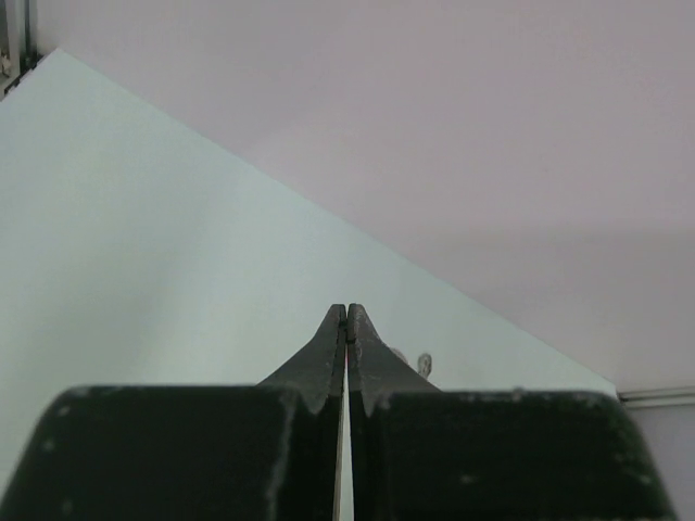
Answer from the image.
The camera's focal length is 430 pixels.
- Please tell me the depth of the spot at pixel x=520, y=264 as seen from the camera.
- about 0.587 meters
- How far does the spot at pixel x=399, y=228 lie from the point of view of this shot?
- about 0.579 meters
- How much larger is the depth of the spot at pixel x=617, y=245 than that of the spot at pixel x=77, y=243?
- about 0.114 meters
